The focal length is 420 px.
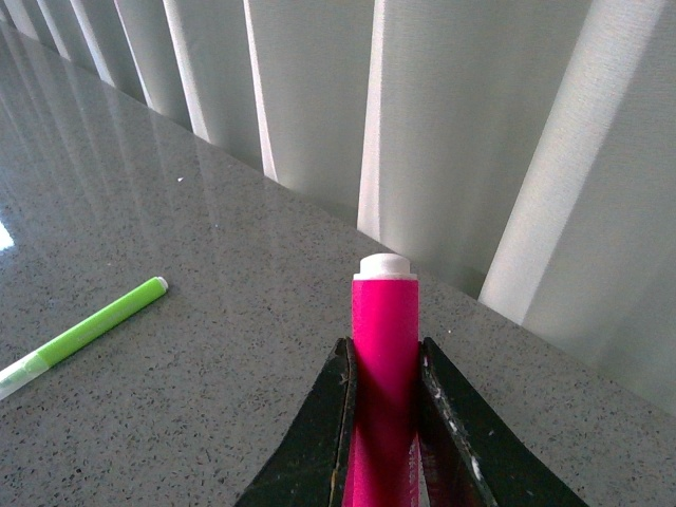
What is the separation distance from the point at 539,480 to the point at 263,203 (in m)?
0.416

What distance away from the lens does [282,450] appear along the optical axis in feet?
0.211

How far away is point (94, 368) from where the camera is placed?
0.291m

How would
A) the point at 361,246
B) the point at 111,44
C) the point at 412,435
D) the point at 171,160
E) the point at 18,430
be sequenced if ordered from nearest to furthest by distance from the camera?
the point at 412,435 < the point at 18,430 < the point at 361,246 < the point at 171,160 < the point at 111,44

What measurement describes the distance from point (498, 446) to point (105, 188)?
516 millimetres

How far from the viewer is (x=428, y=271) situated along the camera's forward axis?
402 millimetres

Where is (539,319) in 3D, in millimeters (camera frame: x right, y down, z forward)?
(153, 46, 319)

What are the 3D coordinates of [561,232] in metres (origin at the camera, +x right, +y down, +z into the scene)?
(0.138, -0.016, 0.259)

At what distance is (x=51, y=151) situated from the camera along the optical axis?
550 mm

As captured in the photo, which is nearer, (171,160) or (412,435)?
(412,435)

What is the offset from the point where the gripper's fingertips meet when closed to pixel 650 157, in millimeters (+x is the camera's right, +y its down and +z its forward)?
(154, -75, 117)

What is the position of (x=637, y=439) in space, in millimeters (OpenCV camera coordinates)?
(183, 111, 256)

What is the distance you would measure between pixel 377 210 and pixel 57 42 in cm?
81.5

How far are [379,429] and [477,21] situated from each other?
26.7 centimetres

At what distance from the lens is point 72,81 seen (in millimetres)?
774

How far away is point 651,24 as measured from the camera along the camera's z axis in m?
0.175

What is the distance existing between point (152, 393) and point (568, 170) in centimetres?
29.0

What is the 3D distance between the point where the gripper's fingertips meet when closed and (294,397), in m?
0.190

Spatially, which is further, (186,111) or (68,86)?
(68,86)

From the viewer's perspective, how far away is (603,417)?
0.267m

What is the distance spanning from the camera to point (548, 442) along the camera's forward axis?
10.04 inches

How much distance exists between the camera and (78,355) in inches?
11.77

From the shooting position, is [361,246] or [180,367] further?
[361,246]

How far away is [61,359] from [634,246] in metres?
0.388

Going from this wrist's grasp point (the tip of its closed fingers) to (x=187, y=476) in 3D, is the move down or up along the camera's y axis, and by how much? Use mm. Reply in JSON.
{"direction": "down", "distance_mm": 101}

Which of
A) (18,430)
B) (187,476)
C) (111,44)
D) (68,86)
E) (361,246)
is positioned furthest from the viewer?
(68,86)

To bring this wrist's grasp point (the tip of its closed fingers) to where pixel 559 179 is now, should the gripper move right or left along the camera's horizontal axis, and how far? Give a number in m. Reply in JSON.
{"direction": "right", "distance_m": 0.119}
